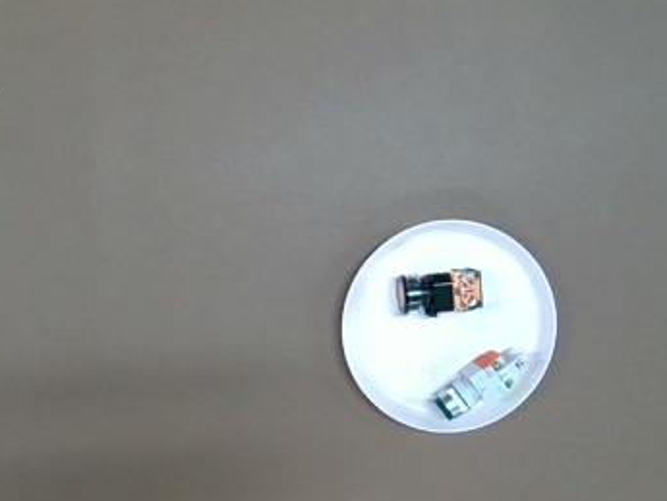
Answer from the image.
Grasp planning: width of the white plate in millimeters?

Roughly 185 mm

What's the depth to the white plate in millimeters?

Roughly 660 mm

